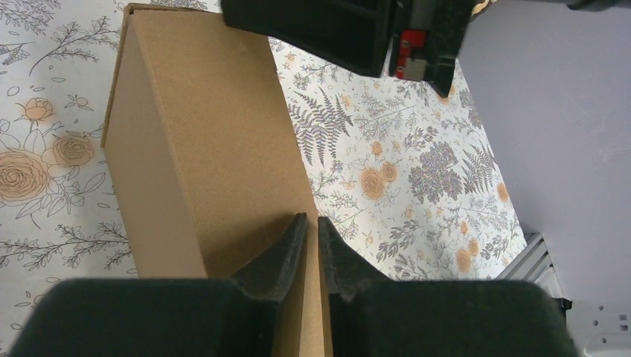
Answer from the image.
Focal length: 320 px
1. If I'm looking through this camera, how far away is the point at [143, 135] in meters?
~0.151 m
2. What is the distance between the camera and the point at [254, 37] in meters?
~0.153 m
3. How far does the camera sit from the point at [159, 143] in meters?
~0.132 m
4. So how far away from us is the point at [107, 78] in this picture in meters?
~0.285 m
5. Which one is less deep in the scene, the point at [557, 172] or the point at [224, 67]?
The point at [224, 67]
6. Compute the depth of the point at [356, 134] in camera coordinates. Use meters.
~0.448 m
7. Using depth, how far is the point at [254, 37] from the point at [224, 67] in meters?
~0.024 m
